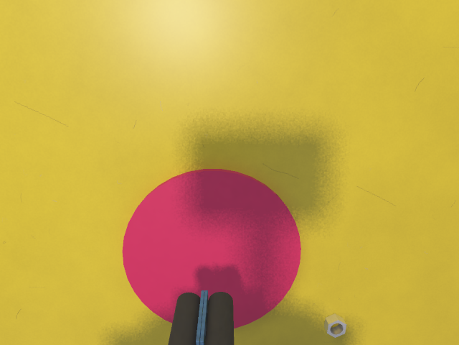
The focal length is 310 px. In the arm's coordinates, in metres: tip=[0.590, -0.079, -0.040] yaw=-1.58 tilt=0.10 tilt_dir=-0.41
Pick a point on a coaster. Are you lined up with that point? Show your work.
Coaster: at (212, 244)
Going straight down, the gripper lands at: (207, 250)
Offset right in the picture ≈ 0.002 m
Offset up in the picture ≈ 0.003 m
Picture right, in the arm's axes = (cos(yaw), sin(yaw)) = (cos(-1.58), sin(-1.58)) = (-0.009, -1.000)
Picture up, in the arm's axes = (-sin(yaw), cos(yaw)) = (1.000, -0.009)
Move = offset right * picture right + offset up * picture up = 0.002 * (-0.009, -1.000) + 0.003 * (1.000, -0.009) = (0.003, -0.002) m
New position = tip + move = (0.590, -0.079) + (0.003, -0.002) = (0.593, -0.081) m
Length of the move = sqrt(0.003^2 + (-0.002)^2) = 0.004 m
Lined up (within 0.02 m)? 0.004 < 0.02, so yes
